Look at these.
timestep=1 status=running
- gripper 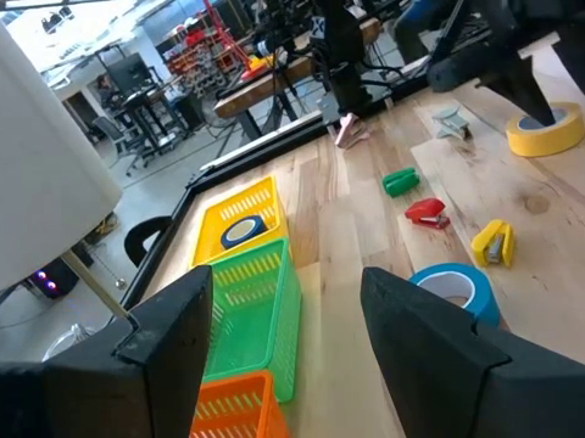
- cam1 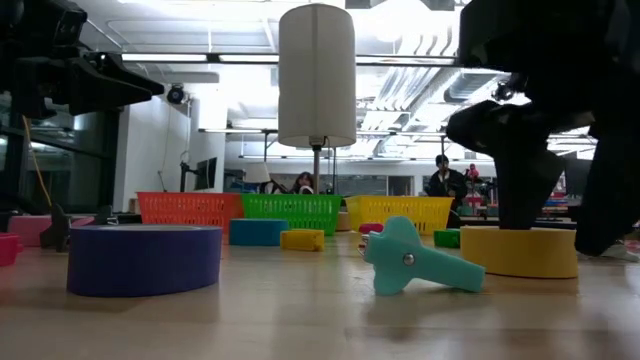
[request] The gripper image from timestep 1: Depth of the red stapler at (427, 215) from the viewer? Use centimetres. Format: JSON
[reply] {"estimate_cm": 38}
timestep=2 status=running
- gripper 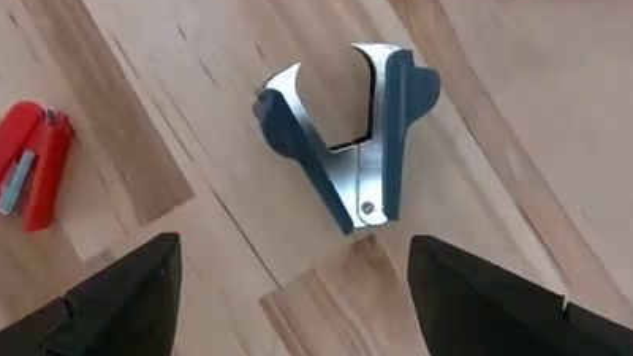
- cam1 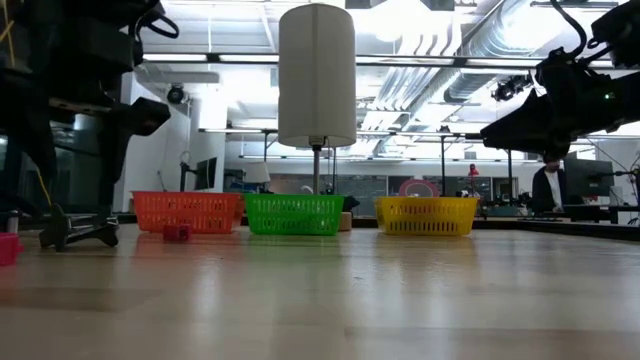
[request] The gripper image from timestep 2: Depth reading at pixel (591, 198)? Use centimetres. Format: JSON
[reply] {"estimate_cm": 18}
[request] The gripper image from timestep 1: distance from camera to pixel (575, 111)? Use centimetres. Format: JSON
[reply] {"estimate_cm": 39}
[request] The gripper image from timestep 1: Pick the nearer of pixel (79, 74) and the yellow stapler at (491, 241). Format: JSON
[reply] {"estimate": "yellow stapler at (491, 241)"}
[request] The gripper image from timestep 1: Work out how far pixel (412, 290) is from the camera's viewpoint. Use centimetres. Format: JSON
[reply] {"estimate_cm": 9}
